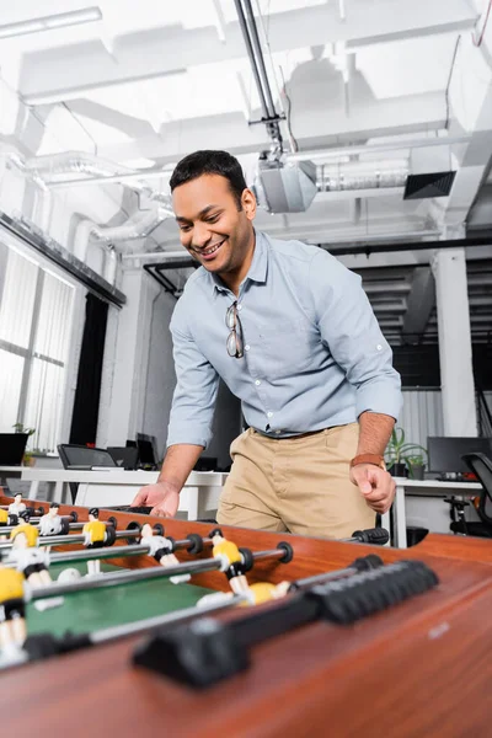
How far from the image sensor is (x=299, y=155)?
4.34 m

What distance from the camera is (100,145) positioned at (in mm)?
5434

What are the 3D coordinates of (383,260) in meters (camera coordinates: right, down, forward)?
(1.90, -1.51, 7.02)

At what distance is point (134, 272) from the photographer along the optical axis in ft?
23.0

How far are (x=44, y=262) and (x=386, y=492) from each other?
512 centimetres

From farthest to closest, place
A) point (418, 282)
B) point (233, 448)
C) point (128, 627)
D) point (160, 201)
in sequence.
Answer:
point (418, 282) → point (160, 201) → point (233, 448) → point (128, 627)

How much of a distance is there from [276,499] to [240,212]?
2.79 feet

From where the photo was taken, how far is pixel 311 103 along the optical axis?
4.80 meters

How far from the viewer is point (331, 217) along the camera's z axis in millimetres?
6469

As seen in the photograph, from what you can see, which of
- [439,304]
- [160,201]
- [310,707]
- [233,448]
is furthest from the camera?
[439,304]

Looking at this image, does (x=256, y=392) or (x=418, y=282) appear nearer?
(x=256, y=392)

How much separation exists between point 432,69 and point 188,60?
2136 millimetres

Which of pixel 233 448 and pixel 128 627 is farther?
pixel 233 448

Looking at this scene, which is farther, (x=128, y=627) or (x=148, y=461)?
(x=148, y=461)

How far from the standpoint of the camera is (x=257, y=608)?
1.28ft

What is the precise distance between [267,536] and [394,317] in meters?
8.42

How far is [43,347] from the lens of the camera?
5.40 m

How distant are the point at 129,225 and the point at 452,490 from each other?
14.9 feet

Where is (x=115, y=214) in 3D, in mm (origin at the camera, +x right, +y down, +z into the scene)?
(-1627, -1917, 6277)

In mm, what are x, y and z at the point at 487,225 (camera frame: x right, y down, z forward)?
(3103, -1840, 6488)

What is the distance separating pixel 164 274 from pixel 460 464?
5127mm

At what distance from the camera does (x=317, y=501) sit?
4.69 feet

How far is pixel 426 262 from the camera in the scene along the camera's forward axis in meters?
6.74
